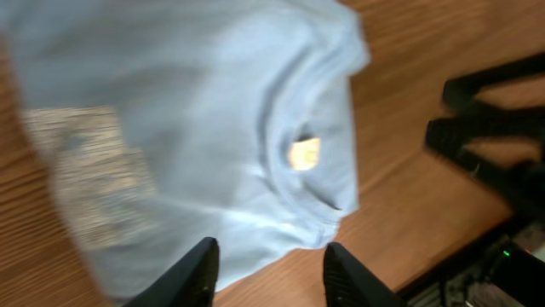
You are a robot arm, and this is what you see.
**Question:** Looking at the image, is the grey garment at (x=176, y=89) situated on the gripper's left or right?
**Answer:** left

**Question:** 6.7 centimeters forward along the gripper axis — would that still leave it short of the grey garment? (yes/no)
**Answer:** yes

